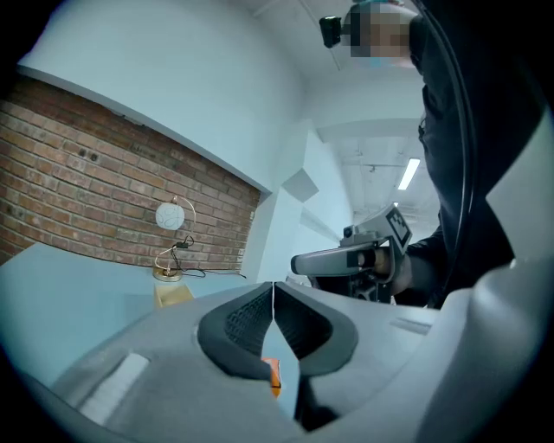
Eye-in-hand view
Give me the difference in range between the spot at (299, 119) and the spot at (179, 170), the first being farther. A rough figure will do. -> Approx. 551 millimetres
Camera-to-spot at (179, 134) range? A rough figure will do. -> Approx. 470 millimetres
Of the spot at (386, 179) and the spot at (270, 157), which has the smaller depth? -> The spot at (270, 157)
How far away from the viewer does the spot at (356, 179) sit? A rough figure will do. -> Approx. 3230 millimetres
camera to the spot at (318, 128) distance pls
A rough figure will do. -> Approx. 1075 millimetres
